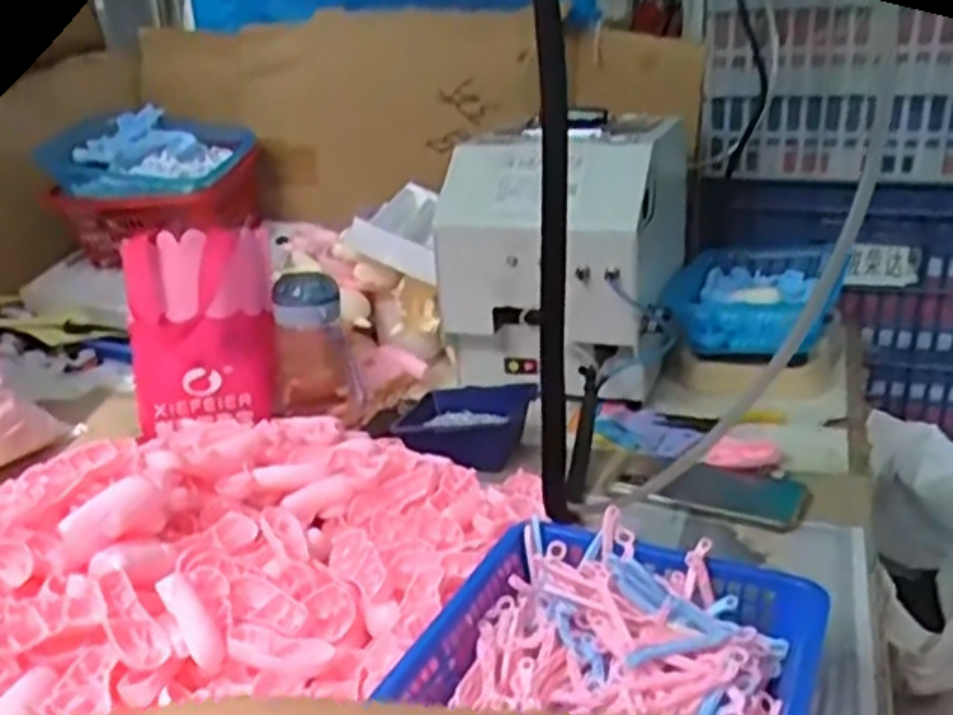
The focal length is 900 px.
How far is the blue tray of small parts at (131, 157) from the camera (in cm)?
114.9
